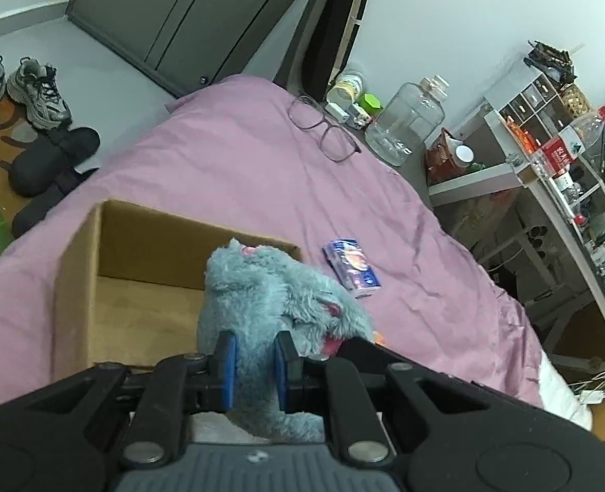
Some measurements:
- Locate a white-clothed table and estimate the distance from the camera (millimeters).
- I'd need a view that shows the white-clothed table, and this one doesn't.
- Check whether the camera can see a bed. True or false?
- true
